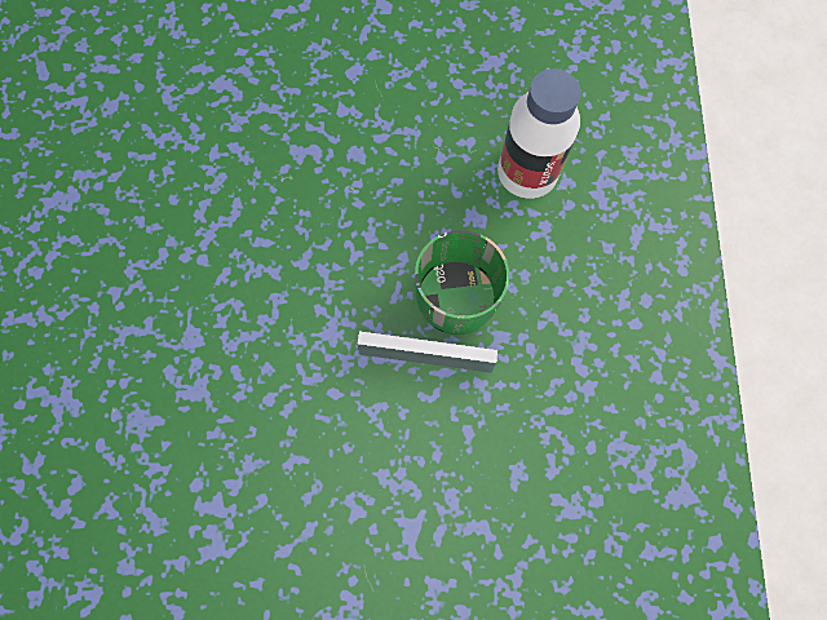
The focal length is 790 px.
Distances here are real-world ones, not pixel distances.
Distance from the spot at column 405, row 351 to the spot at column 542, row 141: 15.4 cm
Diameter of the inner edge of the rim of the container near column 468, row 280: 5.5 cm
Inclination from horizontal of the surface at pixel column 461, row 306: 0°
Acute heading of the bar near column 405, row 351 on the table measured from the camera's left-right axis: 8°
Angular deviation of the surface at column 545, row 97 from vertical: 90°
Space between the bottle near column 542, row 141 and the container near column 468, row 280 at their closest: 5.9 cm
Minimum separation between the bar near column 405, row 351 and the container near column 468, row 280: 1.1 cm
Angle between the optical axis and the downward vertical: 19°
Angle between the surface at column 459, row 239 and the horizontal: 88°
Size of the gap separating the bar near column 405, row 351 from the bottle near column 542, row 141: 12.0 cm
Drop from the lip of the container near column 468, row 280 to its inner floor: 4.1 cm
